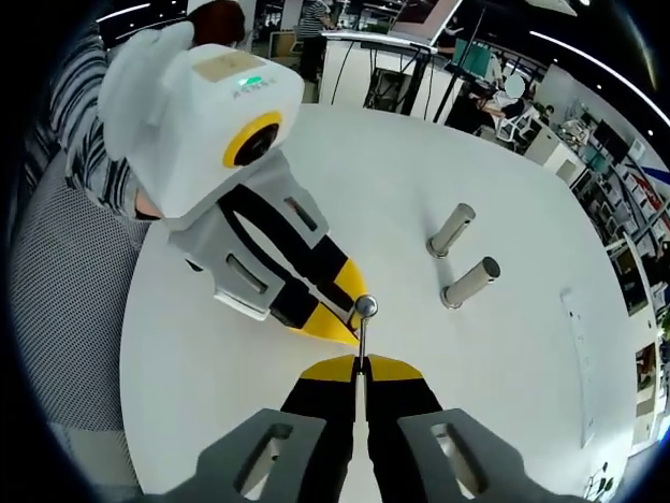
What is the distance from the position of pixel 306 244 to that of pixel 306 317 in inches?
1.66

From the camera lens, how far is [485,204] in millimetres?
292

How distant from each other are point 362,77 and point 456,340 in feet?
6.55

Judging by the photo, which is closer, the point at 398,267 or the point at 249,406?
the point at 249,406

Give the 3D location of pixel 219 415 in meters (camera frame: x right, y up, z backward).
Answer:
(-0.090, -0.122, -0.121)

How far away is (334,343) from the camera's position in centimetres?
16.6

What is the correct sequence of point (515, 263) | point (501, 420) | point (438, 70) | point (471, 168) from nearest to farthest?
1. point (501, 420)
2. point (515, 263)
3. point (471, 168)
4. point (438, 70)

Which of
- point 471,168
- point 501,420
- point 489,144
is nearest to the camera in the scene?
point 501,420

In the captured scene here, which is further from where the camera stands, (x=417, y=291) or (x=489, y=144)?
(x=489, y=144)

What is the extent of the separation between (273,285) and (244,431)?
77 millimetres

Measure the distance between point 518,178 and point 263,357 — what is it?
23.06 inches

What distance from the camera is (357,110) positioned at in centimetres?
40.3

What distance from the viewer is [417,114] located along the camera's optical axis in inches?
64.06

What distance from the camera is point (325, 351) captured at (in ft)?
0.53

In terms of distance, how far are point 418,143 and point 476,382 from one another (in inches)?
14.78

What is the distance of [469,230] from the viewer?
0.833 ft

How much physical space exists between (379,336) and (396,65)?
6.699 feet

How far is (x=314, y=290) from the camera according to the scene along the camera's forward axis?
0.19m

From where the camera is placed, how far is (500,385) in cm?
15.0

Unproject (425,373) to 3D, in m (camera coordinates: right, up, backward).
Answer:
(0.074, -0.101, -0.158)

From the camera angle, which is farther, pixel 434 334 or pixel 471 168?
pixel 471 168

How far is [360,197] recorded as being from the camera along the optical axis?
25.5cm

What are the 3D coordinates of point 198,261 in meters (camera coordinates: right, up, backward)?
(-0.066, -0.005, -0.095)
